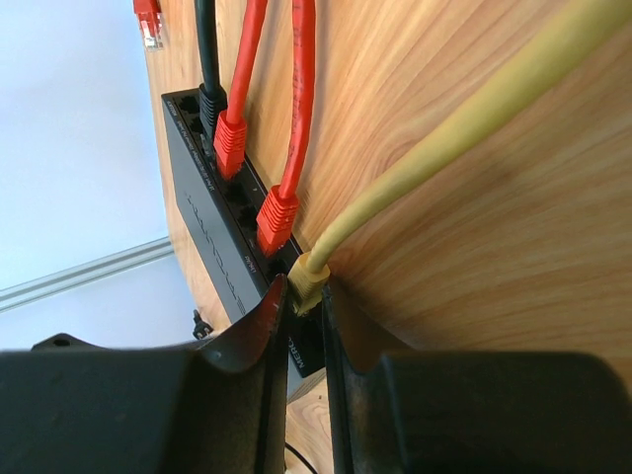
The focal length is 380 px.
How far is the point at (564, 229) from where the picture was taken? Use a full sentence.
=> The point at (564, 229) is at a depth of 62 millimeters.
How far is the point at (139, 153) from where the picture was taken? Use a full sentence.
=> The point at (139, 153) is at a depth of 480 millimeters.
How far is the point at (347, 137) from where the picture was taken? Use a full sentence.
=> The point at (347, 137) is at a depth of 107 millimeters.
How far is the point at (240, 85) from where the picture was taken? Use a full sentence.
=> The point at (240, 85) is at a depth of 137 millimeters.
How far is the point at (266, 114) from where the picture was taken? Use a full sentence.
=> The point at (266, 114) is at a depth of 150 millimeters.
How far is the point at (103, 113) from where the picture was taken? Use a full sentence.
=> The point at (103, 113) is at a depth of 393 millimeters.
